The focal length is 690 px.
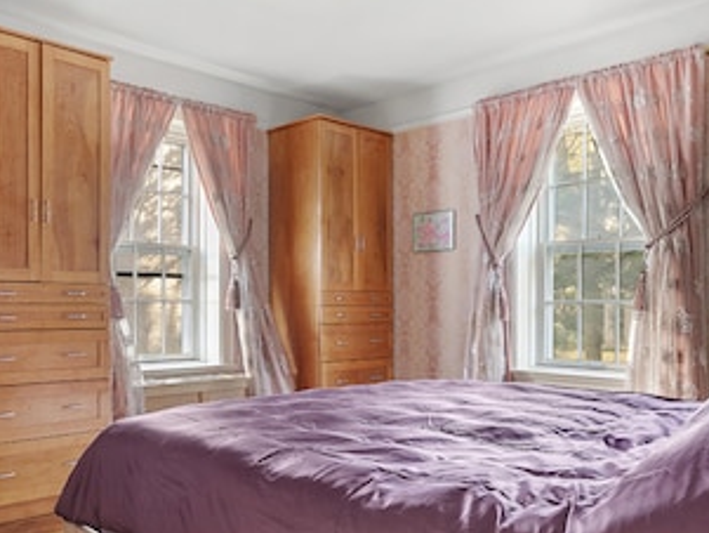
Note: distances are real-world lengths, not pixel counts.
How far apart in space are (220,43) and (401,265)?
2072 millimetres

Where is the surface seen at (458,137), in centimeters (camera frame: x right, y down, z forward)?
(69, -88, 508)

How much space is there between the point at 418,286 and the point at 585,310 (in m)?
1.18

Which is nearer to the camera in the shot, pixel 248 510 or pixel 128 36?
pixel 248 510

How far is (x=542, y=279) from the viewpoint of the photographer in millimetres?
4782

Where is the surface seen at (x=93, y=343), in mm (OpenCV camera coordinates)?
(-1388, 406, 3487)

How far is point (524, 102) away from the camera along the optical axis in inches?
185

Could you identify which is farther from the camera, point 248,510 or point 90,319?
point 90,319

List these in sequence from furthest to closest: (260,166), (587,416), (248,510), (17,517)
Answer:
(260,166), (17,517), (587,416), (248,510)

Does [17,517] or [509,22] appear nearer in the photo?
[17,517]

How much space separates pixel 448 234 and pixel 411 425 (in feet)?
10.2

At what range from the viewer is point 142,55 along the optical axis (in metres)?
4.37

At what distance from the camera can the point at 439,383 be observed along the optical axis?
121 inches

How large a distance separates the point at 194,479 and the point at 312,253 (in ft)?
10.9

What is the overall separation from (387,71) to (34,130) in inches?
98.6

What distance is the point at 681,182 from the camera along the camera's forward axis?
4040 millimetres

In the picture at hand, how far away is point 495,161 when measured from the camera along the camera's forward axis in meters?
4.77

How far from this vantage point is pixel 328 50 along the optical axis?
4511mm

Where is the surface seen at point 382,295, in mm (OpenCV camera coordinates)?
(183, 235, 5276)

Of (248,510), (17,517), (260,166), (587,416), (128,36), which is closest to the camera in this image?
(248,510)

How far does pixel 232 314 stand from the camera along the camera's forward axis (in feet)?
15.5

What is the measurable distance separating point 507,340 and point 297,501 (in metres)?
3.47

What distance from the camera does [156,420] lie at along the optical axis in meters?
1.97
